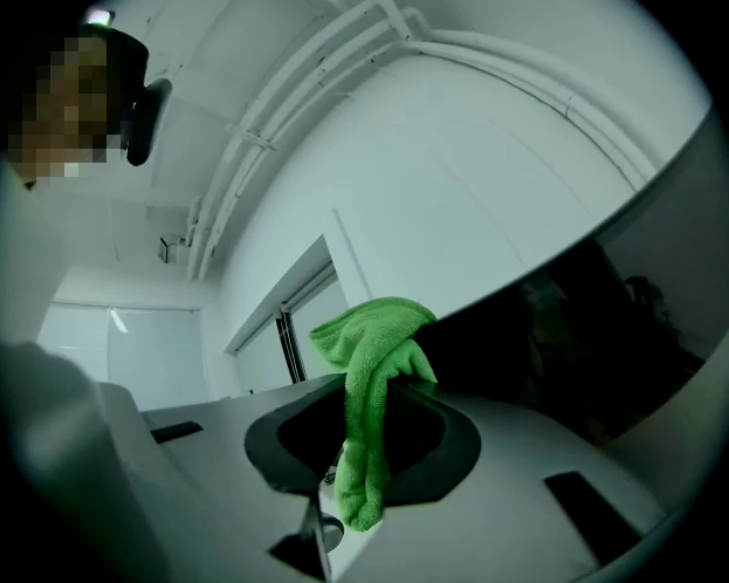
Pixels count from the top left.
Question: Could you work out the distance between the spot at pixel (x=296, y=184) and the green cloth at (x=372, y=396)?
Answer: 130.7 cm.

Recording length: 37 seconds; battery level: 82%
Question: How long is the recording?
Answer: 37 seconds

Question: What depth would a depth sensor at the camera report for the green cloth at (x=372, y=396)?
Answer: 8.8 cm.

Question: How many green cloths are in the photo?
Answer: Just one

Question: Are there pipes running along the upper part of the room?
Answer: Yes, there are pipes running near the ceiling.

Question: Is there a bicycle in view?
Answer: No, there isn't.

